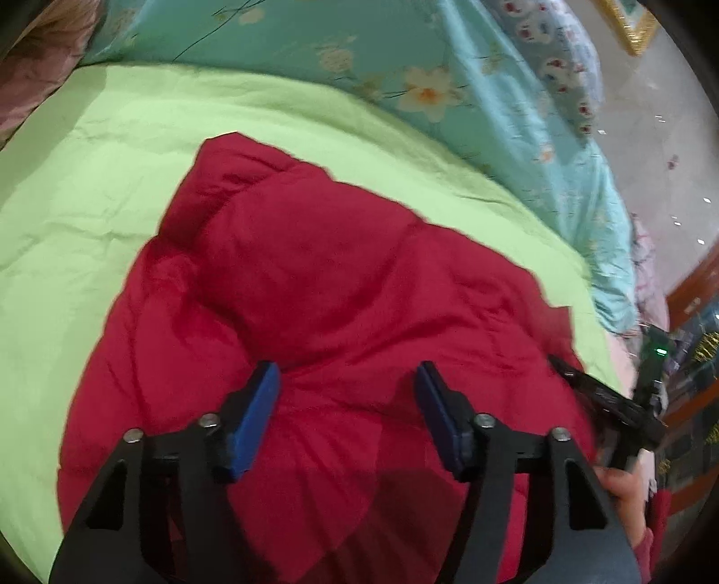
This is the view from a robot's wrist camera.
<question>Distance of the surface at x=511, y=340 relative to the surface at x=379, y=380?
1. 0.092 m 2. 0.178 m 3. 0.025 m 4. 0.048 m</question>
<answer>1. 0.092 m</answer>
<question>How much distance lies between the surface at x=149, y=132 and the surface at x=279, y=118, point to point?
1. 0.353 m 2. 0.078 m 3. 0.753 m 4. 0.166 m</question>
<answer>4. 0.166 m</answer>
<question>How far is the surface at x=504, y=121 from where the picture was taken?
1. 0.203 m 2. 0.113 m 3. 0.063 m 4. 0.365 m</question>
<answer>4. 0.365 m</answer>
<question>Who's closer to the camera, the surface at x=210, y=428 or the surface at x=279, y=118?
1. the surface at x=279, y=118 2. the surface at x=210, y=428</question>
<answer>2. the surface at x=210, y=428</answer>
